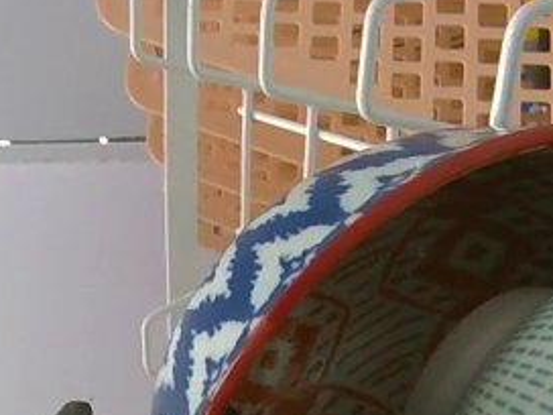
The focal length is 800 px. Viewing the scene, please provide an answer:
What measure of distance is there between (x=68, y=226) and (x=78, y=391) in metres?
0.159

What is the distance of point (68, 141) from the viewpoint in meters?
0.758

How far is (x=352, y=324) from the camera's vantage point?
0.166 metres

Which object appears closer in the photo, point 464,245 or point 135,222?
point 464,245

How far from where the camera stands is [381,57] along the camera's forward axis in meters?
0.425

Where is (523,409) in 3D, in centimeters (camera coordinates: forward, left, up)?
(9.7, -3.0, -2.4)

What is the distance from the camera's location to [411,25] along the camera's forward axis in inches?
16.99

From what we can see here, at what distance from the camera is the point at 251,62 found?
0.426 m

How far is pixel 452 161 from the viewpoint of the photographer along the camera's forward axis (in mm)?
122

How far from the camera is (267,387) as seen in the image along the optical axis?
16.0 cm

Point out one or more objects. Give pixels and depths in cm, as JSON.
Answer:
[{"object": "blue-patterned bowl", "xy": [259, 295], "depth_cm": 11.9}]

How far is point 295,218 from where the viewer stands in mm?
129

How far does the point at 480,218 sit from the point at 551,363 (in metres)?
0.063

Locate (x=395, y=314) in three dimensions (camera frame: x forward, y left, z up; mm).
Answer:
(168, -24, -22)

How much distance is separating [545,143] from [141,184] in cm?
64.9

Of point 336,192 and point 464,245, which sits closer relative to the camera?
point 336,192

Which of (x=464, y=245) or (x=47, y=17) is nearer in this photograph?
(x=464, y=245)

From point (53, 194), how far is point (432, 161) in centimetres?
67.8
